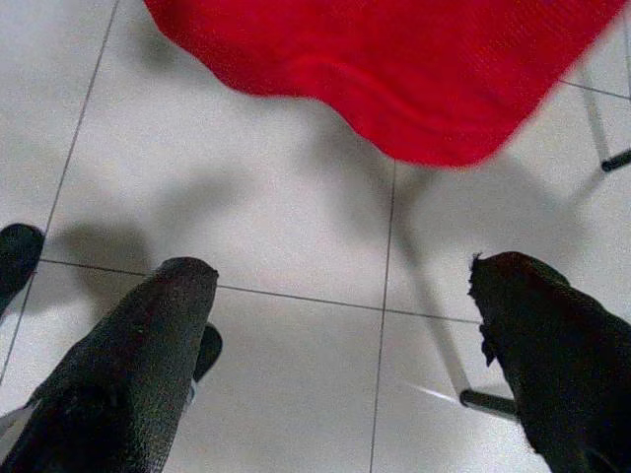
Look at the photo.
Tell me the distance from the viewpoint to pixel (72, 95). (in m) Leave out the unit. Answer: 0.662
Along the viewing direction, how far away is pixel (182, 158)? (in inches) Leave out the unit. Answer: 26.4
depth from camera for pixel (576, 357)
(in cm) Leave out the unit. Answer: 6.6
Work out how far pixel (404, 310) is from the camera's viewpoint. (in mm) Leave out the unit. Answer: 681
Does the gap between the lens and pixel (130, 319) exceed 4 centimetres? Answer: yes
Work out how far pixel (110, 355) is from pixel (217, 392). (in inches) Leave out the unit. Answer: 23.7
